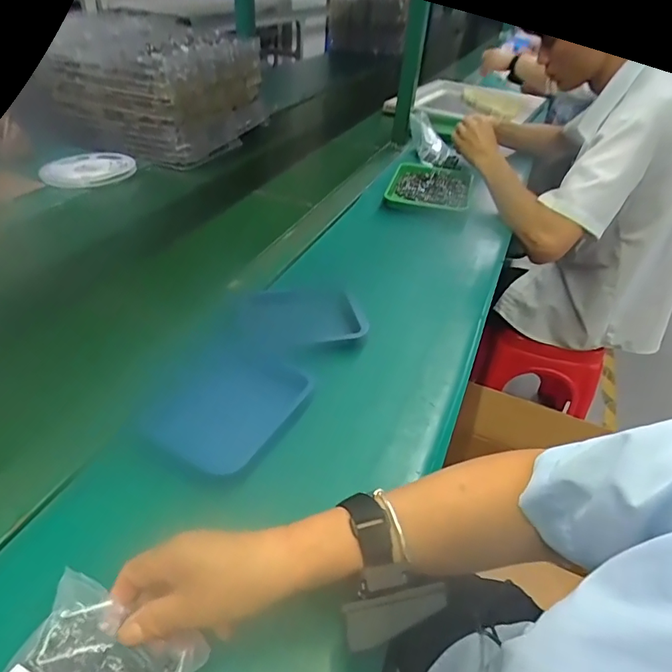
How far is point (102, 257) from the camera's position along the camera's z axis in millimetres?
977

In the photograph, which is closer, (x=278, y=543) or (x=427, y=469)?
(x=278, y=543)

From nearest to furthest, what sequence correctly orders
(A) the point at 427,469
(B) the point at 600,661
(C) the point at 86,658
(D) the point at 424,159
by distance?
1. (B) the point at 600,661
2. (C) the point at 86,658
3. (A) the point at 427,469
4. (D) the point at 424,159

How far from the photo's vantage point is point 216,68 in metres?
1.044

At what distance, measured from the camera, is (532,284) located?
3.712ft

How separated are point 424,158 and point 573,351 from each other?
23.07 inches

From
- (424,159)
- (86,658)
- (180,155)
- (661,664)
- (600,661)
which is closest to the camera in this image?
(661,664)

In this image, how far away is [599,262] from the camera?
107.0 centimetres

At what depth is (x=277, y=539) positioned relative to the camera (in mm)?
309

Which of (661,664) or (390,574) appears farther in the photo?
(390,574)

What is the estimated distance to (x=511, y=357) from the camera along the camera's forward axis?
1.185m

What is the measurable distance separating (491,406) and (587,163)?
0.594 meters

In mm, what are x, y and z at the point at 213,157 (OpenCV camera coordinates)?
(-282, -410, 1078)

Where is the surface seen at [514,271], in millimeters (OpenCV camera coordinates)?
(471, -169, 1238)

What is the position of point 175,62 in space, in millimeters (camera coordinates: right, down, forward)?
(-335, -572, 980)

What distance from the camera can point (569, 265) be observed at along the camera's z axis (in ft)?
3.556

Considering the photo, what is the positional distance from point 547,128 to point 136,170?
89.7cm

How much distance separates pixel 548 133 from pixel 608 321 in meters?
0.452

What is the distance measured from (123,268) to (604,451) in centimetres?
97.3

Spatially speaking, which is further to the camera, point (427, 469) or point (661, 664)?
point (427, 469)

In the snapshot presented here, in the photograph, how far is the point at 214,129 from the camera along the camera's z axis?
1.099 m

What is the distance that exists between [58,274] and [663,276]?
4.130 feet

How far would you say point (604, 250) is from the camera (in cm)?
100.6
